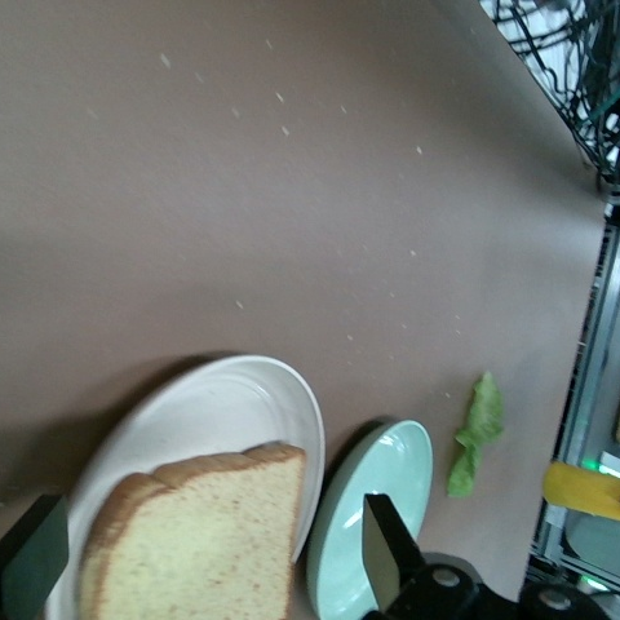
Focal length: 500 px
What is the separation between the fingertips and the bread at (207,544) (inches)? Format: JSON -> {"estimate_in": 5.3}
